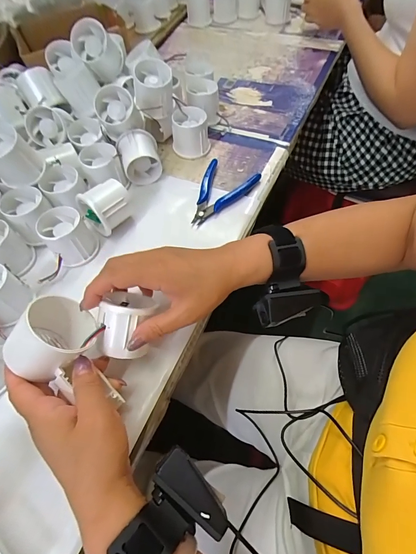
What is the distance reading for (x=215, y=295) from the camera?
285 mm

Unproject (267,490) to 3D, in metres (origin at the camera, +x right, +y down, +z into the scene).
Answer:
(0.079, 0.282, 0.388)

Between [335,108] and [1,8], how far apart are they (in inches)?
31.30

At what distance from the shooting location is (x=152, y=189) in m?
0.47

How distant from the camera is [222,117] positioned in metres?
0.54

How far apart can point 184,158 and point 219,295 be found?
0.967 feet

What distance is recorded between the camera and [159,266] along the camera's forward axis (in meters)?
0.28

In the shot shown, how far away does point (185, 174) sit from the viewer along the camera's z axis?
1.574 ft

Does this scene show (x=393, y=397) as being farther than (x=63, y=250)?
No

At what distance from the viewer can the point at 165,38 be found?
77.3cm

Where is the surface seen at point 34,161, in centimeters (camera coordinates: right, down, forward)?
(-21.1, -14.0, 40.3)

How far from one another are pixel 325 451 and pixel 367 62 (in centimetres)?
69.3

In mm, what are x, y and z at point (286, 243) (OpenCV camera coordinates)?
(77, -31, 301)

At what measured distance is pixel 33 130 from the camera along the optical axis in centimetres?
46.3

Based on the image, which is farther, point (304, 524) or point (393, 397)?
point (304, 524)

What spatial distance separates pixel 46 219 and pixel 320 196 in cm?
68.3

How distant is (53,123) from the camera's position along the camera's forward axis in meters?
0.46

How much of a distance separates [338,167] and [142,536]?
75.3 cm

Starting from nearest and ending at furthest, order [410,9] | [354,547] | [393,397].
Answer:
[393,397]
[354,547]
[410,9]

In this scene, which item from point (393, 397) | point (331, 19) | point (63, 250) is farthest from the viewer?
point (331, 19)

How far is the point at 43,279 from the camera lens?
0.38 meters

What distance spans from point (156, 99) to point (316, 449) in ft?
1.59

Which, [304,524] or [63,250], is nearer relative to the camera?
[304,524]
